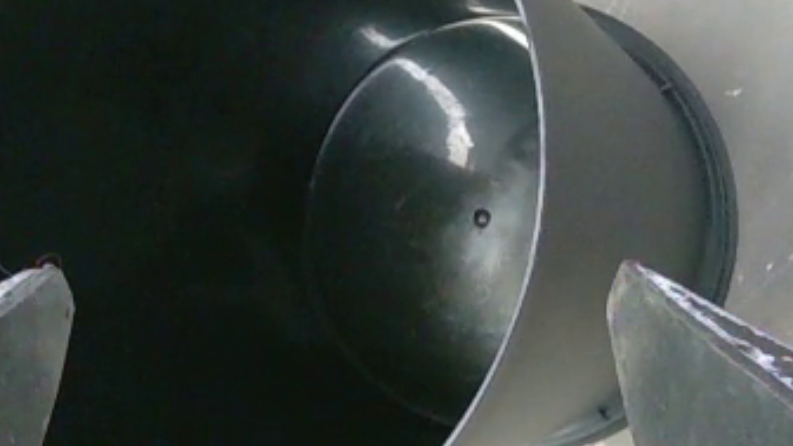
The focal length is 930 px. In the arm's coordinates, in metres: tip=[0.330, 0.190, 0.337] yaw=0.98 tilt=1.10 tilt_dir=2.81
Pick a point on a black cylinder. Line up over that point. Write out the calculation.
Black cylinder: pixel (338, 168)
Where the gripper would land: (660, 306)
Error right in the image ≈ -0.162 m
Error up in the image ≈ 0.074 m
Image right, in the arm's axes = (cos(yaw), sin(yaw)) = (cos(0.98), sin(0.98)) = (0.557, 0.830)
Image up, in the arm's axes = (-sin(yaw), cos(yaw)) = (-0.830, 0.557)
Move = error right × image right + error up × image up = -0.162 × (0.557, 0.830) + 0.074 × (-0.830, 0.557) = (-0.152, -0.093) m
Target = tip + move = (0.330, 0.190) + (-0.152, -0.093) = (0.178, 0.097) m
Distance to move = √((-0.152)² + (-0.093)²) = 0.178 m
Lined up to begin with (within 0.02 m)? 0.178 ≥ 0.02, so no
